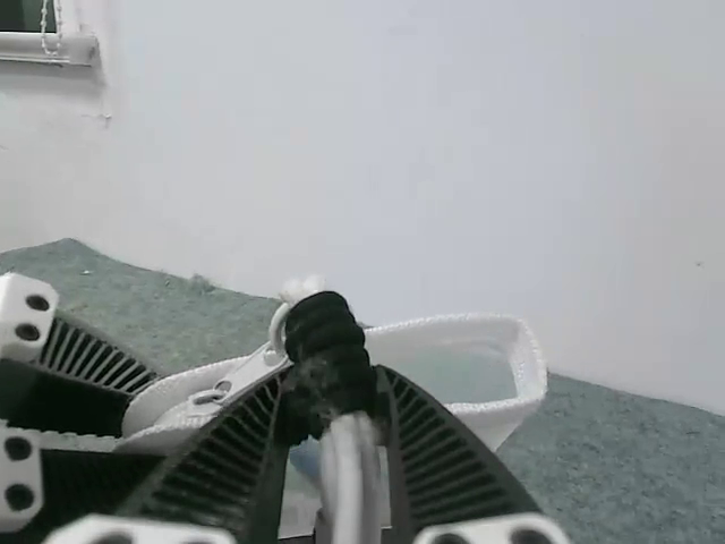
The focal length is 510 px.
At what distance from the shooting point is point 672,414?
42.5 centimetres

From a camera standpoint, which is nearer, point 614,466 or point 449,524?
point 449,524

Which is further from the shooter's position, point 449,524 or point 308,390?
point 308,390

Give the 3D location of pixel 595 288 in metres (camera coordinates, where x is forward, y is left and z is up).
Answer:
(0.445, -0.193, -0.014)

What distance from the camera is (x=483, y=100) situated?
1.417 ft

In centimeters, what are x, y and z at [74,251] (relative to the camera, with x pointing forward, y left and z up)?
(70.9, 41.3, 3.0)

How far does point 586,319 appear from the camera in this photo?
45.6 cm

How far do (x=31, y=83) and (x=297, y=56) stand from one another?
0.363 m

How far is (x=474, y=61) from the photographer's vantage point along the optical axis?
1.395 feet

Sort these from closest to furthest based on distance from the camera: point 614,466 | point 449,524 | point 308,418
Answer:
point 449,524 → point 308,418 → point 614,466

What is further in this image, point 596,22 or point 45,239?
point 45,239

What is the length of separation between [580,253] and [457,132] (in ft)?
0.491

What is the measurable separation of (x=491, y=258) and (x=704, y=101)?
200mm

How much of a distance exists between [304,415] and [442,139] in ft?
1.227

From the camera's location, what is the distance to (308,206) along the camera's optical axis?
20.61 inches

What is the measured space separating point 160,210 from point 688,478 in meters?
0.572

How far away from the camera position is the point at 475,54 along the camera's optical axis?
424 mm

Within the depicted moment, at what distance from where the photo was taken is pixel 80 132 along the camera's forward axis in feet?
1.988

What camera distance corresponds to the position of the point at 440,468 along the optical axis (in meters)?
0.092

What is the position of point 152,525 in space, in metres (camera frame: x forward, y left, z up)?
(0.075, 0.032, -0.037)

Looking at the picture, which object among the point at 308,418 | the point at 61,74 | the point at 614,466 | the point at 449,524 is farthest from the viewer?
the point at 61,74

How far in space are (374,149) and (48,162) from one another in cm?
44.2

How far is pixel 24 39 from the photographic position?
0.598m
